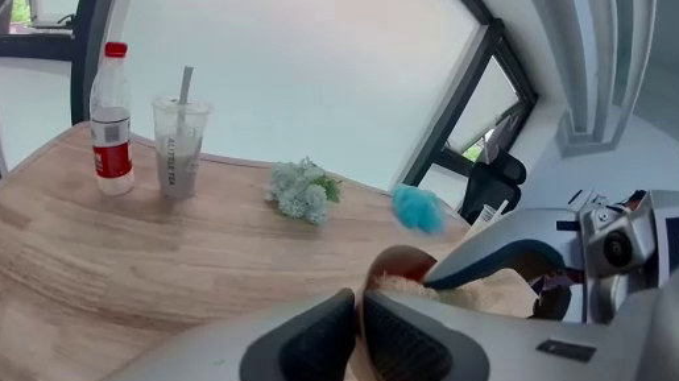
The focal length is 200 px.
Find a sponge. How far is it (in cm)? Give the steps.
Location: (415, 207)
Edge pixels: (393, 208), (442, 208)
Size in pixels = 442 - 393 = 49 px
True size ≈ 14.7 cm
Distance = focal length × true size / size in pixels = 200 × 14.7 / 49 = 60.0 cm
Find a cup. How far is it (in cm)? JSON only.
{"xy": [178, 123], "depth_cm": 20.4}
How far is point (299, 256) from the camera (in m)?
0.297
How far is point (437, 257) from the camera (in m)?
0.469
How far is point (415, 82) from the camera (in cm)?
92.1
